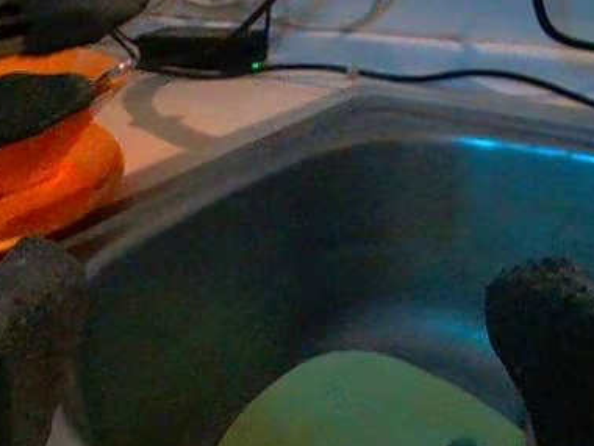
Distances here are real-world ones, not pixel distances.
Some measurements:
1. What is the distance between pixel column 277, row 362 and pixel column 404, row 412, measured point to point? Reply in plain English.
Between pixel column 277, row 362 and pixel column 404, row 412, the distance is 9.5 cm.
2. Quick one: pixel column 555, row 377 nearer the lens than pixel column 413, row 257? Reply YES or NO.
YES
3. Identify the one closer to the camera: pixel column 277, row 362 or pixel column 44, row 227. Reply in plain English.
Pixel column 277, row 362 and pixel column 44, row 227 differ in depth, and the closer of them is pixel column 44, row 227.
4. What's the camera depth reading for pixel column 285, row 202? Reply in plain English.
Measured from the camera, pixel column 285, row 202 is 42.6 cm away.
